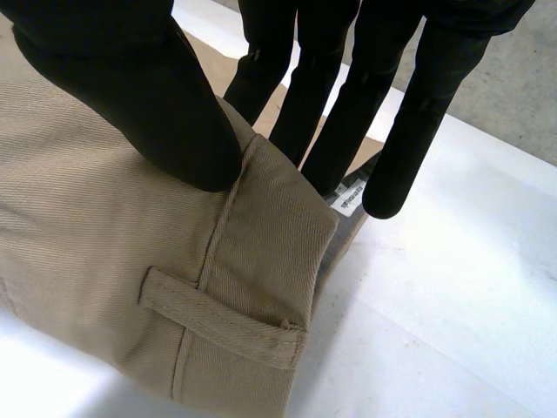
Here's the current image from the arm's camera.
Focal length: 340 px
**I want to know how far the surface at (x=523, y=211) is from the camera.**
It's roughly 38.7 centimetres from the lens.

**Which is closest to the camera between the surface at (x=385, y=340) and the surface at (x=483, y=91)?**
It's the surface at (x=385, y=340).

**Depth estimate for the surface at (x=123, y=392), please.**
13.9 centimetres or so.

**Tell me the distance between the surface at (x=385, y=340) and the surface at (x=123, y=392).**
Approximately 13.7 centimetres.

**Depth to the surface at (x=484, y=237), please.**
It's roughly 31.6 centimetres from the lens.

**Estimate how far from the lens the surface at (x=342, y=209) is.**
27.4 centimetres from the camera.

